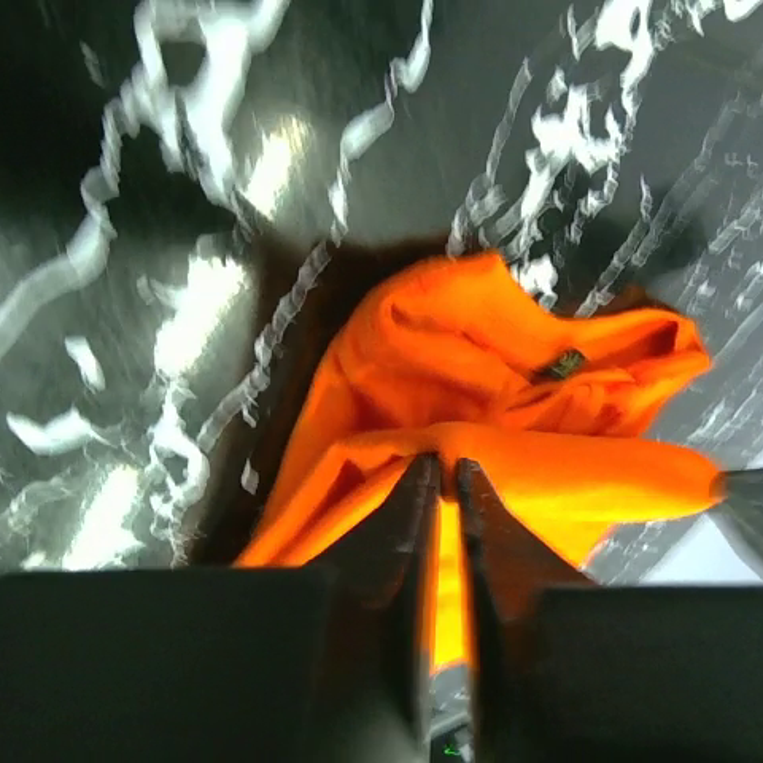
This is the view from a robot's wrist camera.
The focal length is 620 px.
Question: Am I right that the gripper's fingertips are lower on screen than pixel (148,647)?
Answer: No.

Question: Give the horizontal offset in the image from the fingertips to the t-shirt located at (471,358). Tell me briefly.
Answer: Roughly 0.6 centimetres right for the t-shirt located at (471,358).

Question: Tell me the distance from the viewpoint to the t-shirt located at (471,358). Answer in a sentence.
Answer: It's about 19.9 centimetres away.

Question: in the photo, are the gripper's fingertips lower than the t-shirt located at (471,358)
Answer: Yes.

